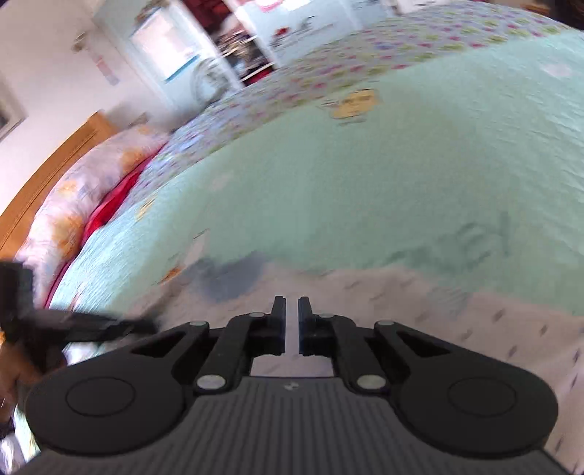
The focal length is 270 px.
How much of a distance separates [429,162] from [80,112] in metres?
2.18

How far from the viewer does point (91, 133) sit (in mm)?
1326

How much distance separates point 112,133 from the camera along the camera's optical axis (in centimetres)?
146.7

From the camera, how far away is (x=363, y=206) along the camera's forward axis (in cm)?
20.4

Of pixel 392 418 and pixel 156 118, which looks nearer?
pixel 392 418

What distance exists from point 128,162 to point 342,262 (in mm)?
1372

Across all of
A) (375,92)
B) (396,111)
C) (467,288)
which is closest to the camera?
(467,288)

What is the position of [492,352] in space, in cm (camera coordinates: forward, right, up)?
(9.3, 9.2, -5.2)

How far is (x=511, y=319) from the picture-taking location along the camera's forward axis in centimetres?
9.5

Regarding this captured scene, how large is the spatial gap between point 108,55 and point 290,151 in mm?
2479

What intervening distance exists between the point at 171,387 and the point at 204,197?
1.291 ft

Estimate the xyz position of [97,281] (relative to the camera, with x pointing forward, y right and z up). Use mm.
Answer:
(517, -462, -99)

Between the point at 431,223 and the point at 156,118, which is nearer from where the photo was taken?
the point at 431,223

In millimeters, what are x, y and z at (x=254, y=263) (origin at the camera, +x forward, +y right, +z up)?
(229, -33, -21)

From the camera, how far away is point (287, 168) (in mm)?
314

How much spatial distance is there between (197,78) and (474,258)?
248.9 cm

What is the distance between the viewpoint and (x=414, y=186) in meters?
0.19

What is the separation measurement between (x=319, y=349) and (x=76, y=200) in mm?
1264

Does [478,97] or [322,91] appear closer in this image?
[478,97]

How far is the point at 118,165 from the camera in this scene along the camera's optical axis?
1.11 metres

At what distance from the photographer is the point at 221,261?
0.26m

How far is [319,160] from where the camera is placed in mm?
287

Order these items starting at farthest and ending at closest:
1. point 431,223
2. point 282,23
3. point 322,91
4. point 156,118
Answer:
point 156,118 → point 282,23 → point 322,91 → point 431,223
